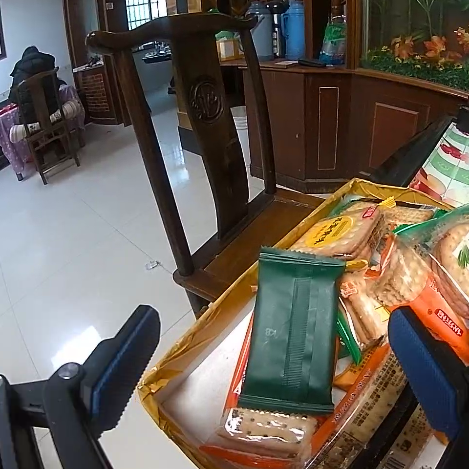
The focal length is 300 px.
Prompt: Any idea how wide the unlabelled dark green packet at <291, 362> is in millimetres?
Response: Maybe 46 mm.

